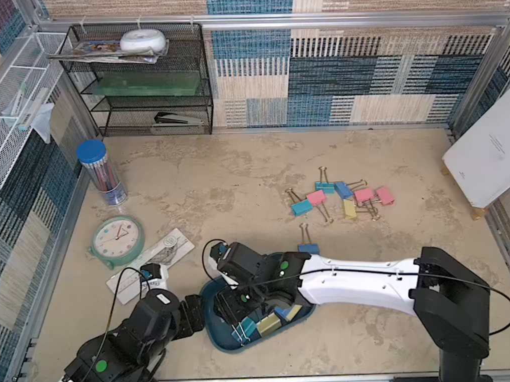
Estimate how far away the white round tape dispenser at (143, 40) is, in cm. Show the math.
Physical size: about 10.9 cm
Edge pixels: (120, 40), (166, 40)
Size in pixels = 166 - 120 = 46 px
Focal length: about 380 px
Depth = focal length * physical size / size in pixels = 380 * 10.9 / 46 = 90.0 cm
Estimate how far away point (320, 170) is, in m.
1.13
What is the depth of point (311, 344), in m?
0.83
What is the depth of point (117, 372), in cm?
53.6
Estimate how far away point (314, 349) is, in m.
0.82
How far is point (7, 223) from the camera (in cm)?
84.3
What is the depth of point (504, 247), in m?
1.01
